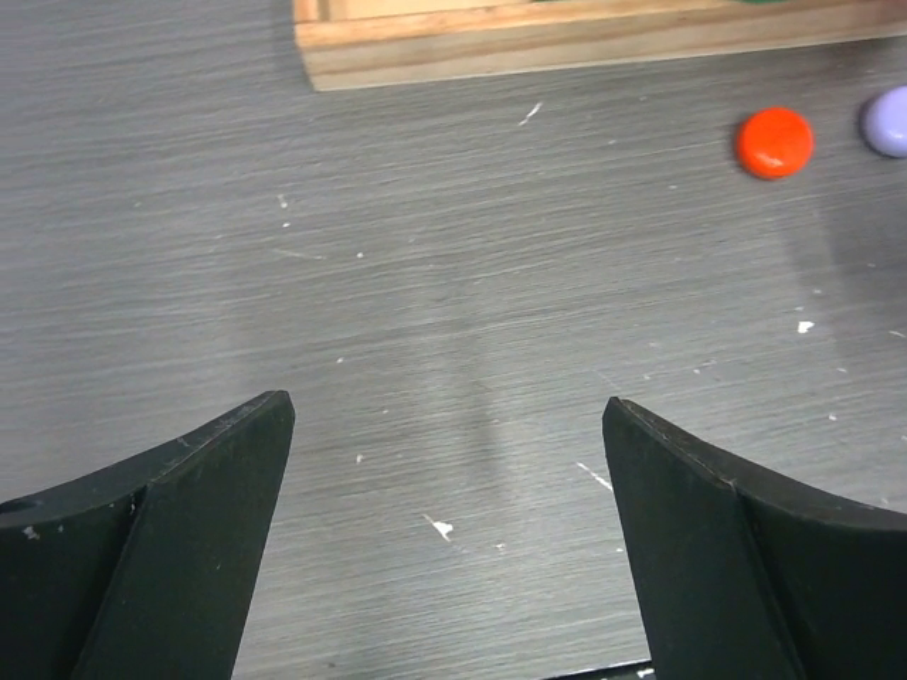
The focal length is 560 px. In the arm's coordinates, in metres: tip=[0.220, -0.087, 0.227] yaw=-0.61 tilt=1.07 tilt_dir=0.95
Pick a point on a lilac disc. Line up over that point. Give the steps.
Lilac disc: at (886, 114)
Going straight down, the gripper lands at: (443, 429)
Gap right in the image ~ 0.303 m
Gap up in the image ~ 0.216 m
Image right, in the arm's axes = (cos(yaw), sin(yaw)) = (cos(-0.61), sin(-0.61)) = (0.820, -0.573)
Image up, in the arm's axes = (-sin(yaw), cos(yaw)) = (0.573, 0.820)
Move = gap right * image right + gap up * image up = 0.303 * (0.820, -0.573) + 0.216 * (0.573, 0.820) = (0.372, 0.004) m
Goal = tip + move = (0.220, -0.087) + (0.372, 0.004) = (0.592, -0.083) m
Distance to move = sqrt(0.372**2 + 0.004**2) = 0.372 m
Lined up already (within 0.02 m)? 0.372 >= 0.02, so no
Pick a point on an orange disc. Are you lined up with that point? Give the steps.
Orange disc: at (775, 138)
Going straight down, the gripper lands at: (443, 429)
Gap right in the image ~ 0.224 m
Gap up in the image ~ 0.196 m
Image right, in the arm's axes = (cos(yaw), sin(yaw)) = (cos(-0.61), sin(-0.61)) = (0.820, -0.573)
Image up, in the arm's axes = (-sin(yaw), cos(yaw)) = (0.573, 0.820)
Move = gap right * image right + gap up * image up = 0.224 * (0.820, -0.573) + 0.196 * (0.573, 0.820) = (0.296, 0.032) m
Goal = tip + move = (0.220, -0.087) + (0.296, 0.032) = (0.516, -0.055) m
Distance to move = sqrt(0.296**2 + 0.032**2) = 0.298 m
Lined up (within 0.02 m)? 0.298 >= 0.02, so no
